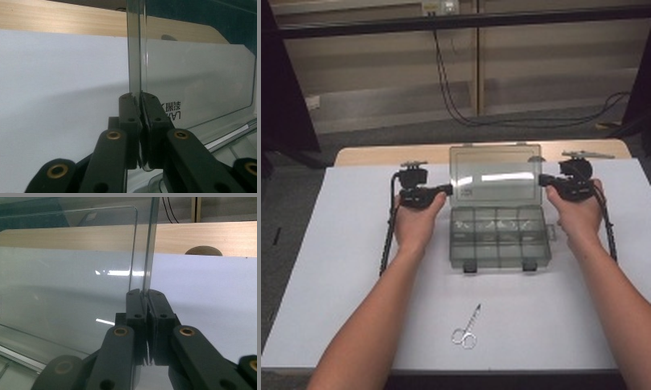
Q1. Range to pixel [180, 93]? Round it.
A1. ~0.18 metres

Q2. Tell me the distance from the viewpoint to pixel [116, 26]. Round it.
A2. ~0.30 metres

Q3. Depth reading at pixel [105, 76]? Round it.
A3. ~0.19 metres

